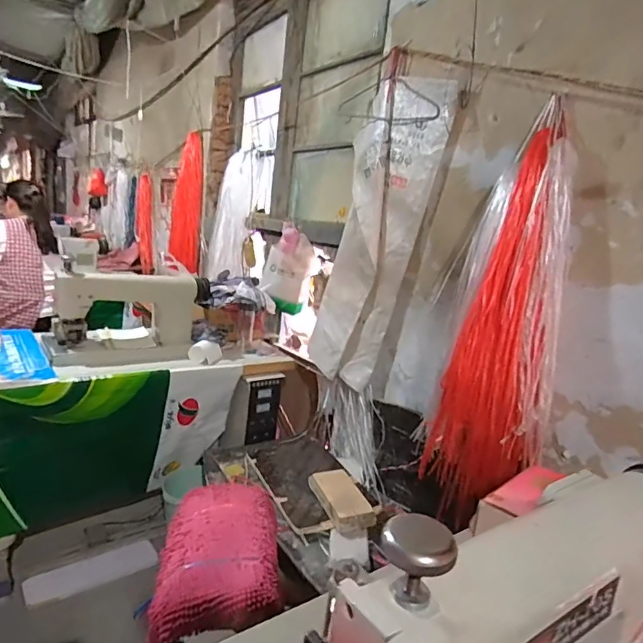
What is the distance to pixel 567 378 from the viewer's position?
3.391 ft

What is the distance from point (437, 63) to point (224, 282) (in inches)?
41.23

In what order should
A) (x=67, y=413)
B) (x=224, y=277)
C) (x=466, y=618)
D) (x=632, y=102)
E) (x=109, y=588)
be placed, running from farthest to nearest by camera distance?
1. (x=224, y=277)
2. (x=109, y=588)
3. (x=67, y=413)
4. (x=632, y=102)
5. (x=466, y=618)

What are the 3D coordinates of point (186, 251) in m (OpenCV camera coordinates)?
(-0.746, -0.388, 2.555)

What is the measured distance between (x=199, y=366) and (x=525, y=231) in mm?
1070

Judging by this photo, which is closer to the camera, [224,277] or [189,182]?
[224,277]

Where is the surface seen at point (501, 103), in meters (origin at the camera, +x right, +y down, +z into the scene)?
(0.462, -0.559, 1.186)

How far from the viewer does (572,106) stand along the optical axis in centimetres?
105.8

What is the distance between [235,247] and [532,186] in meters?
1.548

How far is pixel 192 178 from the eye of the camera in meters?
2.516

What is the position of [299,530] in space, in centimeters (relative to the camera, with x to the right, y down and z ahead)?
(-6.0, 56.4, 124.9)

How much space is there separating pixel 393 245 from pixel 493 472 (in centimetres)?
70.7

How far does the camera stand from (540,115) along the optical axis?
110.9 cm

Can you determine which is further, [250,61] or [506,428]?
[250,61]

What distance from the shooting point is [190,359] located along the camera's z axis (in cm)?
154.6

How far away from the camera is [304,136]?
6.427ft

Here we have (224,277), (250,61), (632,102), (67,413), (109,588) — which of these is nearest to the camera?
(632,102)

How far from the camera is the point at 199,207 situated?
2.538 metres

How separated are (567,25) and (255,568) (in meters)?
1.469

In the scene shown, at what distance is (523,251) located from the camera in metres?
1.045

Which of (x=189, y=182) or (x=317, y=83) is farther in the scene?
(x=189, y=182)

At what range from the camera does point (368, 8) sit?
1.630 meters

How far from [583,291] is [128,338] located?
1372 mm
